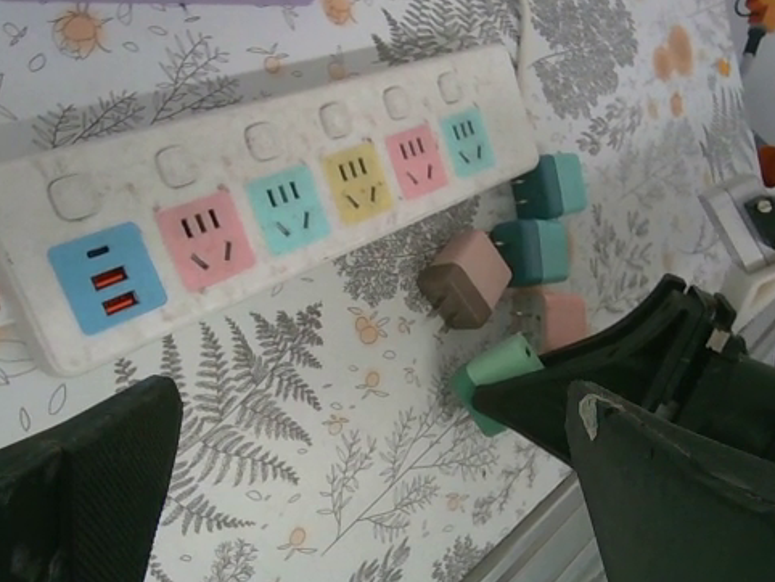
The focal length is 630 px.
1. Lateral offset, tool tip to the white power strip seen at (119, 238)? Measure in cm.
Something like 9.4 cm to the left.
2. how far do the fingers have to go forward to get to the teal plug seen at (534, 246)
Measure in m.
About 0.202 m.
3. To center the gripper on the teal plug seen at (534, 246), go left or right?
Pretty sure it's right.
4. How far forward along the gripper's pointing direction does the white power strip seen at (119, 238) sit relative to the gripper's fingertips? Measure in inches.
The white power strip seen at (119, 238) is 3.5 in ahead.
